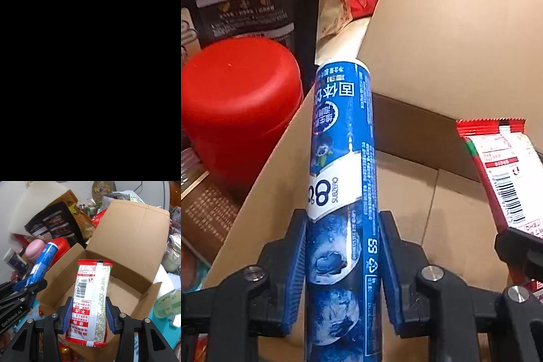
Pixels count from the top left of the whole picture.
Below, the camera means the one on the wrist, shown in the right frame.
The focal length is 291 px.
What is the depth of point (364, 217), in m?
0.100
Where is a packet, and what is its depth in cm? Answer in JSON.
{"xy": [511, 173], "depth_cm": 14.1}
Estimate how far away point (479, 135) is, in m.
0.153
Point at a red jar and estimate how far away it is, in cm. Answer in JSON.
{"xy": [242, 116], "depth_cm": 17.9}
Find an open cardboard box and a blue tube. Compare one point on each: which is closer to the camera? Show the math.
Open cardboard box: pixel (463, 36), depth ≈ 26.2 cm
Blue tube: pixel (343, 201), depth ≈ 10.0 cm
Comparison: 10.0 < 26.2
Closer: blue tube
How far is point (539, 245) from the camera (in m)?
0.103
